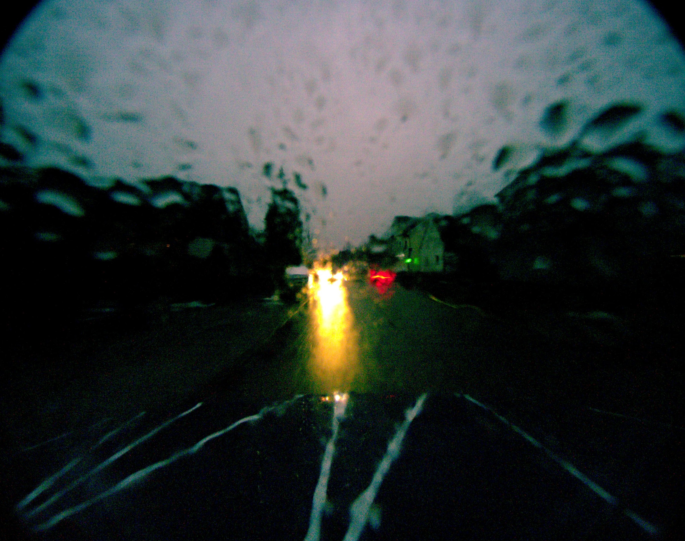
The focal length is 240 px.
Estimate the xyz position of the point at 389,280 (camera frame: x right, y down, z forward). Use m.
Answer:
(4.96, 0.82, 25.99)

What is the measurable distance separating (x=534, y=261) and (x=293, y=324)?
2073cm

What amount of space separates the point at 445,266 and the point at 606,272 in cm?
1972

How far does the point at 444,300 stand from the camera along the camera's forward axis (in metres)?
12.4

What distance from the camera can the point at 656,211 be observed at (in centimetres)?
1273

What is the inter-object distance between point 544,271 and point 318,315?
62.1 feet

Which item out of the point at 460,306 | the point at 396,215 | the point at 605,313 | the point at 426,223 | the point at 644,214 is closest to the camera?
the point at 605,313

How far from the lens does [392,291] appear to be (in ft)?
59.8

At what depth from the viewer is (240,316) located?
28.4 ft

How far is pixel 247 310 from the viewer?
984 cm

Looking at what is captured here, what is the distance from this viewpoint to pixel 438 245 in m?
36.4

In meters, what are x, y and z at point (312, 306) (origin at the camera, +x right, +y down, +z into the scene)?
(-1.51, 1.57, 11.49)

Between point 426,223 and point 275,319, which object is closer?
point 275,319

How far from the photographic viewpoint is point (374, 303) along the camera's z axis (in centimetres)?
1160

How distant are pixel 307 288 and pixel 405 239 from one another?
3714 cm

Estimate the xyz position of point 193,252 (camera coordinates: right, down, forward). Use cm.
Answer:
(-865, -115, 1379)

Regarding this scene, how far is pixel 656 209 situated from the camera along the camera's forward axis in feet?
41.6

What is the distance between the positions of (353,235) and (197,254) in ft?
68.4

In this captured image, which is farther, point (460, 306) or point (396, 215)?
point (396, 215)

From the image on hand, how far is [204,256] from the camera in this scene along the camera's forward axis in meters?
14.9

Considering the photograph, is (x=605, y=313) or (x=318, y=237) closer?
(x=605, y=313)

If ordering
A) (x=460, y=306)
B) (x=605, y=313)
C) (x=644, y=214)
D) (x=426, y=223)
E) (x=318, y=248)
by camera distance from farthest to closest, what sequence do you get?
(x=426, y=223), (x=318, y=248), (x=644, y=214), (x=460, y=306), (x=605, y=313)

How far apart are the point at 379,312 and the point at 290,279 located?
829 cm
